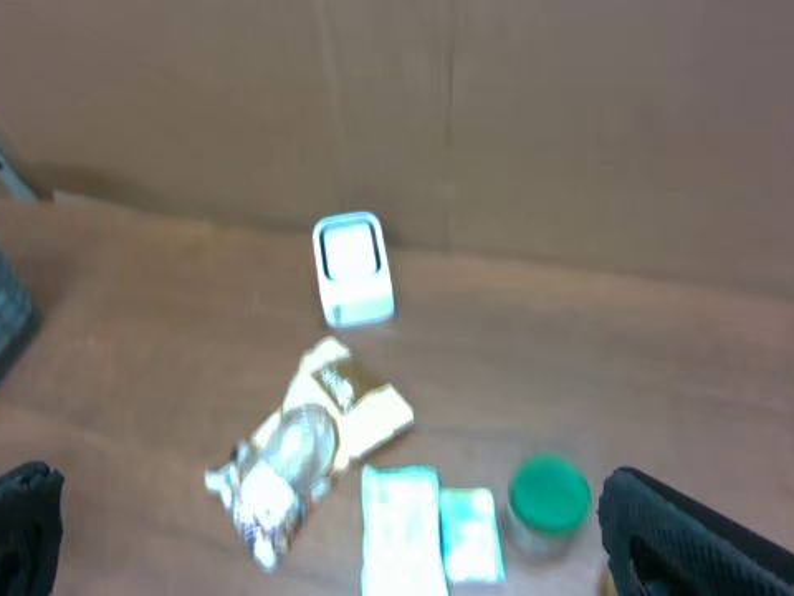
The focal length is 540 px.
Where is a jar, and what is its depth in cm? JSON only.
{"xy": [550, 494], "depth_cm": 45.1}
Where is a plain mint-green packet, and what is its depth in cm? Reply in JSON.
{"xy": [472, 552], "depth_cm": 48.3}
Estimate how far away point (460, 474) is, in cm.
55.9
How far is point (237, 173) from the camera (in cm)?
79.8
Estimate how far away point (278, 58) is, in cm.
62.3
